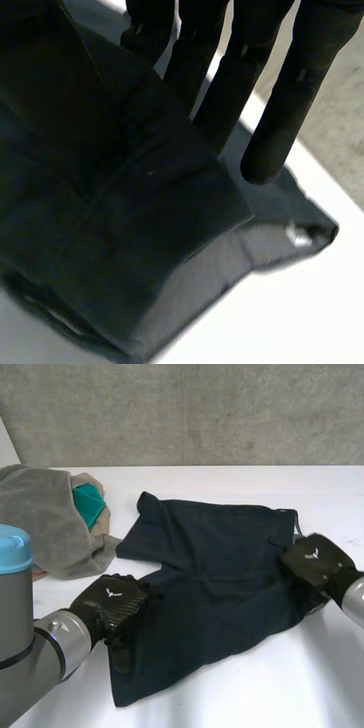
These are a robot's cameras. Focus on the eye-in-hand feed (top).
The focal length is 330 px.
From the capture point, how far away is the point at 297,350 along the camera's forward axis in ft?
1.13

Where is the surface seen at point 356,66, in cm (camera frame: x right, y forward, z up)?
(30.2, 59.1, 20.1)

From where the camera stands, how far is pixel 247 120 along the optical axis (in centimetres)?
57.2

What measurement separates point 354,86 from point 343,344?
0.42 m

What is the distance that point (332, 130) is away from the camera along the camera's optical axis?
624 millimetres

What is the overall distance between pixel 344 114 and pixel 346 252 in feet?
0.84

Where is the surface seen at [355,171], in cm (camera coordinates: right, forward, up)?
(30.6, 60.9, 1.9)

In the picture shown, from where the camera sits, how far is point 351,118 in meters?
0.60

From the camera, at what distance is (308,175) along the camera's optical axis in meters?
0.57

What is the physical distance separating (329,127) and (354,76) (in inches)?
3.77

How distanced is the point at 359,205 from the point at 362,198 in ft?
0.05

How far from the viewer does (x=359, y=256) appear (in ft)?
1.66

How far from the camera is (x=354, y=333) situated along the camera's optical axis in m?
0.41

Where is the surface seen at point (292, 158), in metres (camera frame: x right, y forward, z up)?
(0.189, 0.583, 0.041)

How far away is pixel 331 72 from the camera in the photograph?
24.25 inches
